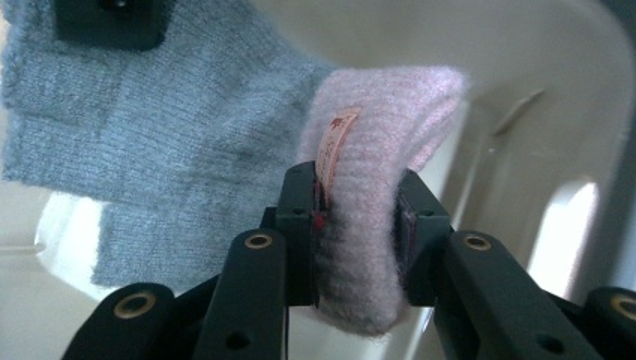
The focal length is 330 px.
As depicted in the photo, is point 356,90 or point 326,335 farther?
point 326,335

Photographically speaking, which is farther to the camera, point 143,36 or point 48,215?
point 48,215

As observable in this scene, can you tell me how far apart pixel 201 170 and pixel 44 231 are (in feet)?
0.56

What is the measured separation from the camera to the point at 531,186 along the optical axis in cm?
15.2

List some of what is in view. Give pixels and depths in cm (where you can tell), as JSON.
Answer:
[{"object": "pale pink ribbed cuff", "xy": [375, 186], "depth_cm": 8.5}, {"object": "knitted glove", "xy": [150, 141]}]

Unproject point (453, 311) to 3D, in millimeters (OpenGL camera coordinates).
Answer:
(28, -27, -66)

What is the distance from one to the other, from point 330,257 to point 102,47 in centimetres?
9.3

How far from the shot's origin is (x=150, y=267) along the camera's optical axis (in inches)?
3.99

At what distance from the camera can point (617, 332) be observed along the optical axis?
0.174ft

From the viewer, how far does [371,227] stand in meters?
0.08

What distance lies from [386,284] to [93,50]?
110mm

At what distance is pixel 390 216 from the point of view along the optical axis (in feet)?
0.28

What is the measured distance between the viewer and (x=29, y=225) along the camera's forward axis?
0.648ft

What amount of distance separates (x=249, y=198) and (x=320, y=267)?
0.04m

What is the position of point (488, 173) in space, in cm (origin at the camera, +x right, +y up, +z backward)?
(8.2, 0.3, -15.6)

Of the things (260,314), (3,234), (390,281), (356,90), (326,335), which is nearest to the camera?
(260,314)

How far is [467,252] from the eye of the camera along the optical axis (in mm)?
66

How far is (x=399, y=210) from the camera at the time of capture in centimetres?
8.3
